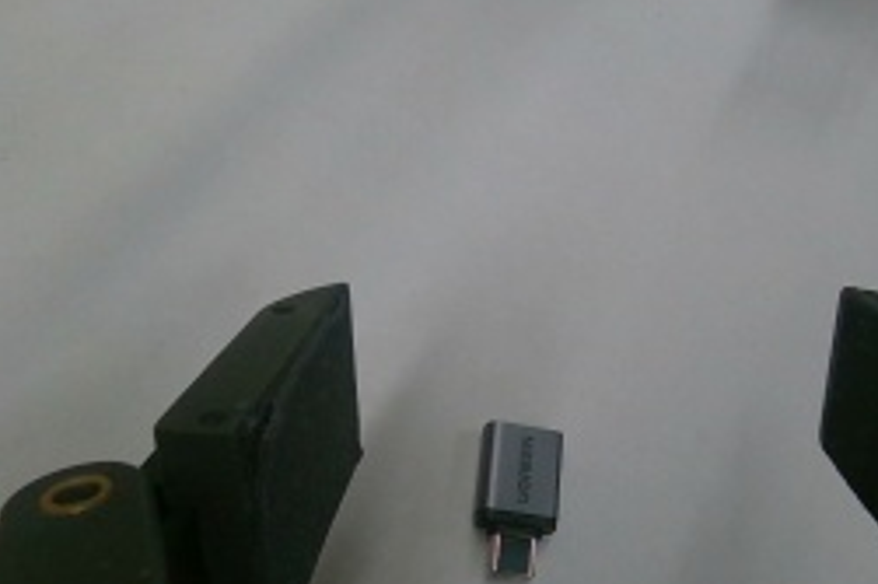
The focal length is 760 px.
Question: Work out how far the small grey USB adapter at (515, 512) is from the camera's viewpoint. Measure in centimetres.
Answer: Its depth is about 13.1 centimetres.

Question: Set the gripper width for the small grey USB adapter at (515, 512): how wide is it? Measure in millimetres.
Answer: That'd be about 14 millimetres.

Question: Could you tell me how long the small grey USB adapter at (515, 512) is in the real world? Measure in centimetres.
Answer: My estimate is 2.5 centimetres.

